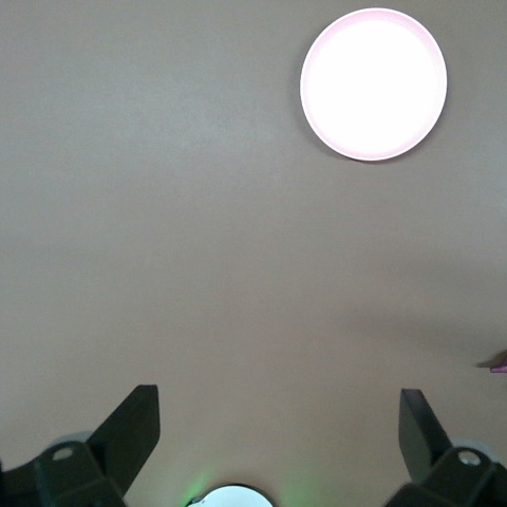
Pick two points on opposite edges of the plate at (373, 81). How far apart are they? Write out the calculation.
Actual size ≈ 19.8 cm
Opposite edges: (300, 83), (446, 83)
Size in the image = 446 − 300 = 146 px
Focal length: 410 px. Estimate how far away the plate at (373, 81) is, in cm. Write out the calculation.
Distance = focal length × actual size / size in the image = 410 × 19.8 / 146 = 55.6 cm
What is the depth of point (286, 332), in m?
0.65
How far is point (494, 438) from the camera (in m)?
0.66
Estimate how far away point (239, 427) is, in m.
0.68
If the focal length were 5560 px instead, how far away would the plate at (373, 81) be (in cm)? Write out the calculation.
Distance = focal length × actual size / size in the image = 5560 × 19.8 / 146 = 754.0 cm
